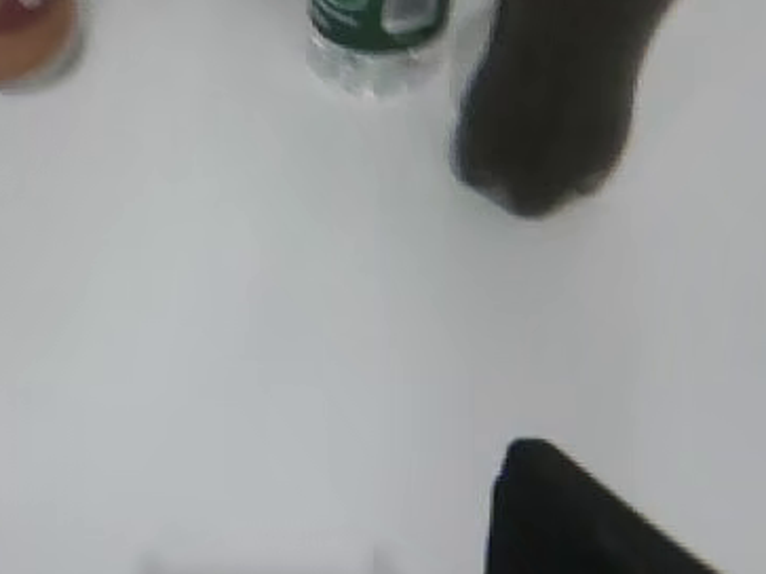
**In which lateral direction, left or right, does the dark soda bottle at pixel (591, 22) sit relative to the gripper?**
right

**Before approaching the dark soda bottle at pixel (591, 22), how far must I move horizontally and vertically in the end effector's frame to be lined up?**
10.5cm right, then 2.6cm up

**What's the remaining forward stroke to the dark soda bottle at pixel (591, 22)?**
19.7cm

